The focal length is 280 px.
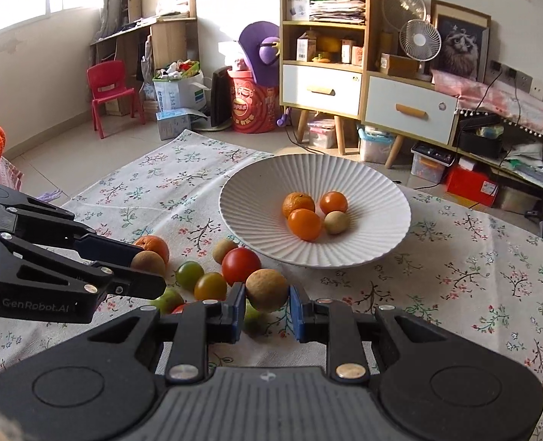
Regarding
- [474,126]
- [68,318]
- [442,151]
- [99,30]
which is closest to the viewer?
[68,318]

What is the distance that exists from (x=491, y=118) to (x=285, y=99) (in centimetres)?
87.4

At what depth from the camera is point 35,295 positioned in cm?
7.8

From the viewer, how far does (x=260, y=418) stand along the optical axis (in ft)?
0.134

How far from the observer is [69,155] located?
136.8 cm

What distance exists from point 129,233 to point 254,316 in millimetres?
204

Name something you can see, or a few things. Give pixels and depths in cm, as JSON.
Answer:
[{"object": "red chair", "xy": [111, 91], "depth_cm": 163.0}, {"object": "white ribbed bowl", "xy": [375, 212], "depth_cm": 30.3}, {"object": "similar tan fruit", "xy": [267, 288], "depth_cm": 13.7}]

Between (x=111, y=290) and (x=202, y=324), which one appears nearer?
(x=202, y=324)

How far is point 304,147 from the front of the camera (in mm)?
1276

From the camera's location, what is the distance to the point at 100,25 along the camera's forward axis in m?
1.648

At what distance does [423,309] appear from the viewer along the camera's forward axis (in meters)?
0.222

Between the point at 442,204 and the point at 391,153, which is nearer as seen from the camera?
the point at 442,204

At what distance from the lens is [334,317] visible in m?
0.086

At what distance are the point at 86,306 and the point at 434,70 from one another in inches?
49.51

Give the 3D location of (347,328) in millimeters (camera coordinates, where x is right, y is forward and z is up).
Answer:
(23, 78, -32)

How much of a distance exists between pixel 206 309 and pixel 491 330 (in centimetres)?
25.8

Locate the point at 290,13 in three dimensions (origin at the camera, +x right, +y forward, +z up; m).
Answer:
(0.085, 0.961, 0.874)

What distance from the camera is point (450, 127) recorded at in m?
0.867
